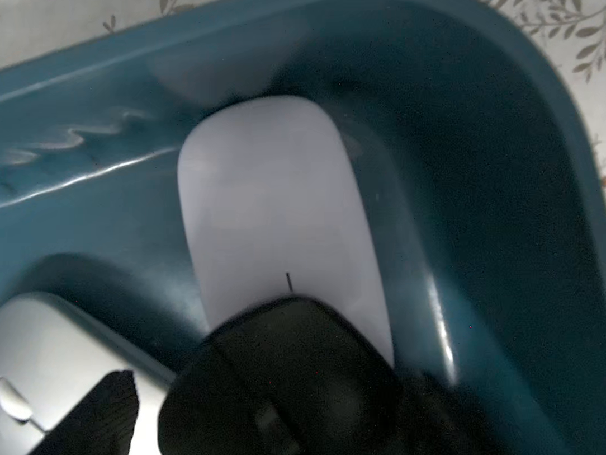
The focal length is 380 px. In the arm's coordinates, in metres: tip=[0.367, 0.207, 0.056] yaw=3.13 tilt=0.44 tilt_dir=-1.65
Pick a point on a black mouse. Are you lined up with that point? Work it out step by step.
Black mouse: pixel (279, 437)
Where the gripper would land: (276, 393)
Offset right in the image: about 0.001 m
Offset up in the image: about -0.009 m
Image right, in the arm's axes = (cos(yaw), sin(yaw)) = (cos(3.13), sin(3.13)) = (-1.000, 0.012)
Image up, in the arm's axes = (-sin(yaw), cos(yaw)) = (-0.012, -1.000)
Move = offset right * image right + offset up * image up = 0.001 * (-1.000, 0.012) + (-0.009) * (-0.012, -1.000) = (-0.001, 0.009) m
Goal = tip + move = (0.367, 0.207) + (-0.001, 0.009) = (0.366, 0.216) m
Length of the move = sqrt((-0.001)^2 + 0.009^2) = 0.009 m
Lined up (within 0.02 m)? 0.009 < 0.02, so yes
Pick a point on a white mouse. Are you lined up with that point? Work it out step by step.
White mouse: pixel (41, 356)
Where the gripper would land: (276, 393)
Offset right in the image: about -0.073 m
Offset up in the image: about -0.002 m
Image right, in the arm's axes = (cos(yaw), sin(yaw)) = (cos(3.13), sin(3.13)) = (-1.000, 0.012)
Image up, in the arm's axes = (-sin(yaw), cos(yaw)) = (-0.012, -1.000)
Move = offset right * image right + offset up * image up = -0.073 * (-1.000, 0.012) + (-0.002) * (-0.012, -1.000) = (0.073, 0.001) m
Goal = tip + move = (0.367, 0.207) + (0.073, 0.001) = (0.440, 0.208) m
Length of the move = sqrt(0.073^2 + 0.001^2) = 0.073 m
Lined up (within 0.02 m)? 0.073 >= 0.02, so no
